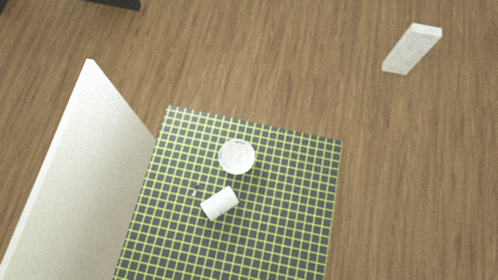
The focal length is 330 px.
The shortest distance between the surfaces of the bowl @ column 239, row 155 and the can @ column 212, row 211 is 1.7 inches.
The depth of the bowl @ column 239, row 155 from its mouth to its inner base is 2.0 inches.
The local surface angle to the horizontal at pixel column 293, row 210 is 0°.
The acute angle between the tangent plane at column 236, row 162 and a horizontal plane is 0°.
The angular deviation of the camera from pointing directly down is 18°.
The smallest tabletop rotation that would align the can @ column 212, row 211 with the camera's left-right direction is 33°.
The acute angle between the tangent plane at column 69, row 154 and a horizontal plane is 90°.
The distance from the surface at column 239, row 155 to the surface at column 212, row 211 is 9.0 inches.
